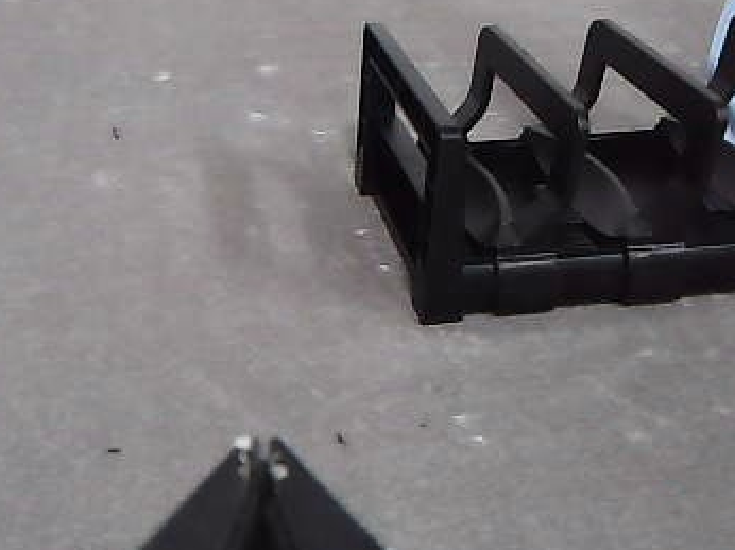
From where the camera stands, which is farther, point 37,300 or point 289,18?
point 289,18

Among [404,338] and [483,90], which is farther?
[483,90]

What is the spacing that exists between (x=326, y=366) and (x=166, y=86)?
0.28 metres

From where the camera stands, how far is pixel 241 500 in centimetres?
10.8

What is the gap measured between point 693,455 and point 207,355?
16.4 centimetres

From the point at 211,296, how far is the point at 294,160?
0.421ft

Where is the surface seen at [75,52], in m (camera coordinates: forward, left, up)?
(0.599, 0.185, 0.142)

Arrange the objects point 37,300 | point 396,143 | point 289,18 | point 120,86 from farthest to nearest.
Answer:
point 289,18 → point 120,86 → point 396,143 → point 37,300

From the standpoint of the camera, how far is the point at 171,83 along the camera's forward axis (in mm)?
561

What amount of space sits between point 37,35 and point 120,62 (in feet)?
0.26

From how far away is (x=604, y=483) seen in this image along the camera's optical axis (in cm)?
30.4

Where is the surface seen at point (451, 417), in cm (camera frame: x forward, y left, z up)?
(32.5, -2.7, -4.7)

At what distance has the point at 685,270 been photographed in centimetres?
38.9

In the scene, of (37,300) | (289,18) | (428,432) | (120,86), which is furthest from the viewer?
(289,18)

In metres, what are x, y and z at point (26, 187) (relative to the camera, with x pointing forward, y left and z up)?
(0.443, 0.161, 0.041)

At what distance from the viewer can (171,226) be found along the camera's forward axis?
420 mm

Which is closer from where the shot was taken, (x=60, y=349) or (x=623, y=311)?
(x=60, y=349)

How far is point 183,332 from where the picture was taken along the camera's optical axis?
13.93 inches

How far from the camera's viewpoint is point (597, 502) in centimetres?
29.7

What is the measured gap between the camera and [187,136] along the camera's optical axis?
50.1cm

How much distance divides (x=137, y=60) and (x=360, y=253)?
25.9 centimetres

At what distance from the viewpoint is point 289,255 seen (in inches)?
15.94

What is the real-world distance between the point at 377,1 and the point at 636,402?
0.45 m
